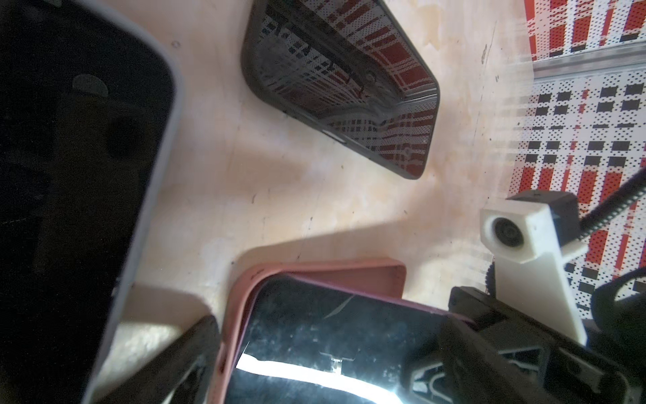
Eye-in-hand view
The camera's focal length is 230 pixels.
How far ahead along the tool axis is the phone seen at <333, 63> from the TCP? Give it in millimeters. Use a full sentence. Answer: The along-axis distance from the fingertips to the phone seen at <333, 63> works out to 61 millimeters.
